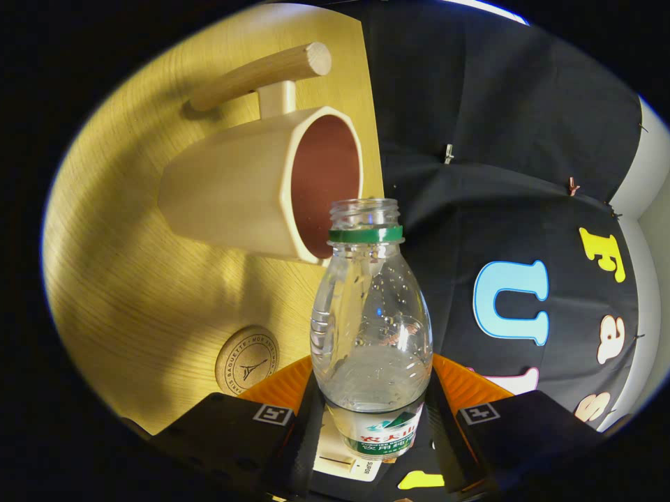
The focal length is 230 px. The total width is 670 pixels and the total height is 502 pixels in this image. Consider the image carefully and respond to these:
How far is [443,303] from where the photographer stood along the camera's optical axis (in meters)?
0.566

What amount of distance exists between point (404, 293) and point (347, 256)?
2.9cm

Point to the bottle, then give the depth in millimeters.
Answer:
[371, 328], 87 millimeters

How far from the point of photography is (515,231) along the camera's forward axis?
63.9 centimetres

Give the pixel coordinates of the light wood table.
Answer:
(135, 300)

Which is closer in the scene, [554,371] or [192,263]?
[192,263]

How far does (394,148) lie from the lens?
3.066ft

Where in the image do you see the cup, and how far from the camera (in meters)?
(261,188), 0.065 meters

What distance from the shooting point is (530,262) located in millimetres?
556

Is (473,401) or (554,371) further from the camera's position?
(554,371)

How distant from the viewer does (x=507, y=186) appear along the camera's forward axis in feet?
2.533

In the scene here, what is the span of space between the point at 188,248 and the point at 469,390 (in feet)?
0.726

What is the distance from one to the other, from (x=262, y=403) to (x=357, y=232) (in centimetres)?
9.2

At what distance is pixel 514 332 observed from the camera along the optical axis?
0.455 m

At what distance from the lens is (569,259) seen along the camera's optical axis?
1.682 ft

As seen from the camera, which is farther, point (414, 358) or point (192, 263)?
point (192, 263)

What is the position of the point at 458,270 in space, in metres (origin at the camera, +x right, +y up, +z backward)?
(0.368, -0.067, -0.610)

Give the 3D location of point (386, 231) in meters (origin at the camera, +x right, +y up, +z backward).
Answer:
(0.020, 0.009, -0.088)

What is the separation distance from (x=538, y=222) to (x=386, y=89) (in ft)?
2.915

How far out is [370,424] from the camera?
8.6cm
